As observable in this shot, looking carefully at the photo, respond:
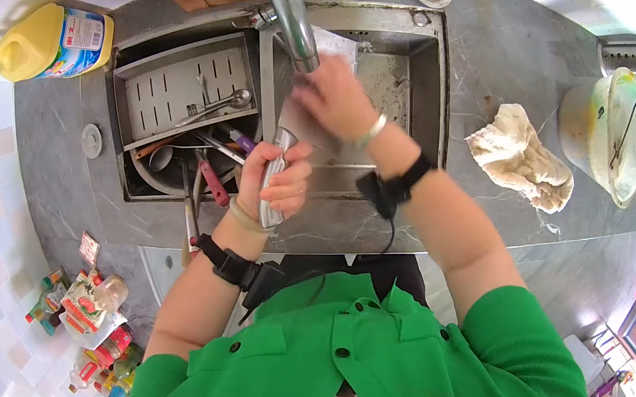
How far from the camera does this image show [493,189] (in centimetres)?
50.4

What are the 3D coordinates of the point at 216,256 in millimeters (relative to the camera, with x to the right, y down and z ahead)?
(-124, 70, 314)

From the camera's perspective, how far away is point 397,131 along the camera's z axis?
0.32 m

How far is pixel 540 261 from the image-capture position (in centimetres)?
158.1

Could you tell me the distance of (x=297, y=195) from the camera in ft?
1.01

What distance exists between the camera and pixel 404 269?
0.60 meters

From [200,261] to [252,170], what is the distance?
131 millimetres

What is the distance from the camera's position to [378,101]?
26.33 inches

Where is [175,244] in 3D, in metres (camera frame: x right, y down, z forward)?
(-0.338, 0.107, 0.588)

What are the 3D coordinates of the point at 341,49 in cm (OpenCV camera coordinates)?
(3.8, -23.6, 38.9)

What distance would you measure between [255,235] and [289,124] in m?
0.15

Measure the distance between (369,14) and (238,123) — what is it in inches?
20.30

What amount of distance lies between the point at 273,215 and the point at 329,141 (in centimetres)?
12.8

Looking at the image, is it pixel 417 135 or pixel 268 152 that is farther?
pixel 417 135

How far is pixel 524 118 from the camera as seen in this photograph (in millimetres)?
420

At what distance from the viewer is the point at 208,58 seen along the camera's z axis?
1.827ft

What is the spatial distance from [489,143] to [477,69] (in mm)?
148

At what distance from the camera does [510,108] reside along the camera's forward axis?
0.42 meters

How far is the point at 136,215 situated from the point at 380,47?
75.6 centimetres
